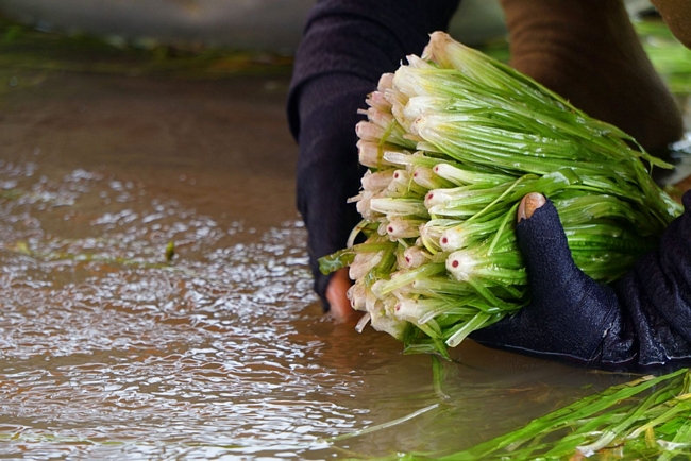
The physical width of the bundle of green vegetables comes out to 167 millimeters.
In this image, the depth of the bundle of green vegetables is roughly 736 millimeters.
